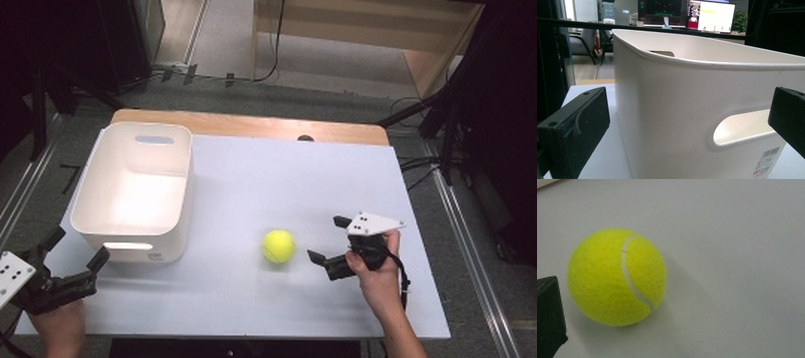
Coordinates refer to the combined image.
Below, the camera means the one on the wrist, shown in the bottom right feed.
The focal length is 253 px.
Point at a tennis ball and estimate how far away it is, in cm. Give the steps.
Location: (617, 277)
Opposite edges: (567, 277), (666, 277)
Span in the image = 666 − 567 = 99 px
Actual span ≈ 6.2 cm
Depth = focal length × actual span ÷ span in the image = 253 × 6.2 ÷ 99 = 15.8 cm
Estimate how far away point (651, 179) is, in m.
0.312
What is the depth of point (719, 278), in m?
0.217
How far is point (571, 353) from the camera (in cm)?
17.9
